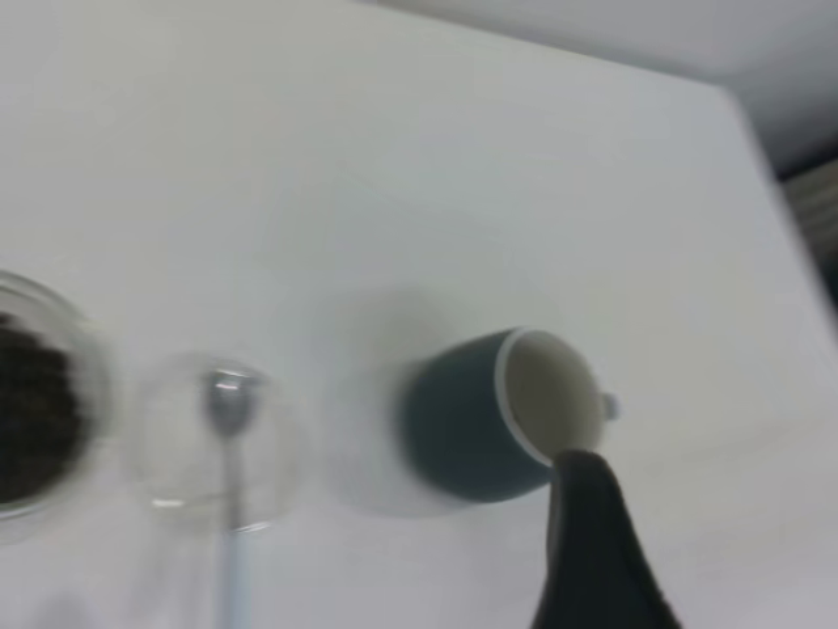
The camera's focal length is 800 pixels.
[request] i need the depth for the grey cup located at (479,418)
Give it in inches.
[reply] 16.1 in
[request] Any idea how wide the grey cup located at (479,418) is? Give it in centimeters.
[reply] 12.0 cm
